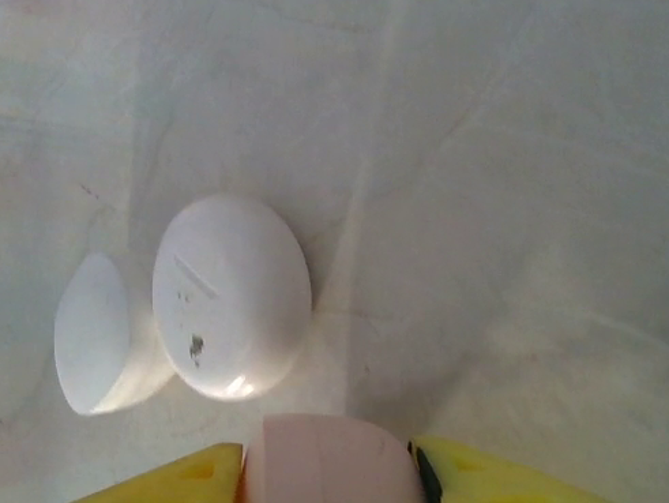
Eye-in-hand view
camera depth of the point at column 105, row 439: 0.21 m
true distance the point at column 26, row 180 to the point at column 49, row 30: 0.07 m
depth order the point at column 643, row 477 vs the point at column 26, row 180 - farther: the point at column 26, row 180
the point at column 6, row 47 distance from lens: 0.28 m
